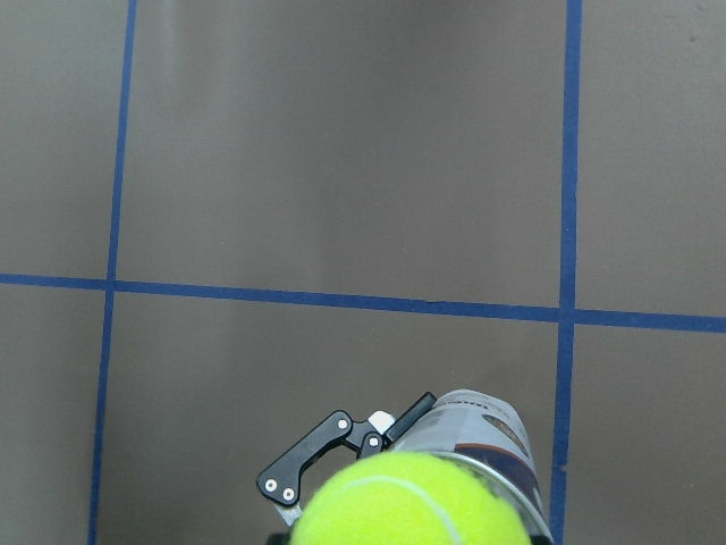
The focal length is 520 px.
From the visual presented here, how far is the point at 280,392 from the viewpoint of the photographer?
1.410 ft

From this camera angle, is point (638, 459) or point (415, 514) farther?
point (638, 459)

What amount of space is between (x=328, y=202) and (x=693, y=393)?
0.29 m

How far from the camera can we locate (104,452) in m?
0.49

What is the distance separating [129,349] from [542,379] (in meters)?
0.36

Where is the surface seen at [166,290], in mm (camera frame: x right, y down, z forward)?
(-178, 18, 473)

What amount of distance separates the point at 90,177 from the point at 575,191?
439 mm

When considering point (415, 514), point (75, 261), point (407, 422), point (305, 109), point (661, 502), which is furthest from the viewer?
point (75, 261)

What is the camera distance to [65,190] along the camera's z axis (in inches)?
20.40

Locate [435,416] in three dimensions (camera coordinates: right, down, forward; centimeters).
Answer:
(3.4, 6.8, 24.6)

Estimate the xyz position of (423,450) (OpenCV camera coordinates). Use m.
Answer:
(0.021, 0.063, 0.185)

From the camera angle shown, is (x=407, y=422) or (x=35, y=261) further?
(x=35, y=261)

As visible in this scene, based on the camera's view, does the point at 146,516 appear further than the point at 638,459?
Yes

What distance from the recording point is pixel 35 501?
511 millimetres

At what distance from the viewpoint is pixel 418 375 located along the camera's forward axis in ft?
1.29

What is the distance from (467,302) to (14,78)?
1.725 feet

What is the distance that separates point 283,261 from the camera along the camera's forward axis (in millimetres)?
435

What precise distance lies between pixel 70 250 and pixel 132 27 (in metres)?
0.22

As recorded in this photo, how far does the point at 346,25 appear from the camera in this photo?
1.398ft

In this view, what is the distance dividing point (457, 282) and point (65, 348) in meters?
0.39

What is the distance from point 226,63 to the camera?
463 millimetres

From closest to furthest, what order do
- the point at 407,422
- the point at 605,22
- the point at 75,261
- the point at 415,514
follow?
1. the point at 415,514
2. the point at 407,422
3. the point at 605,22
4. the point at 75,261

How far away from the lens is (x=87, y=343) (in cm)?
50.0
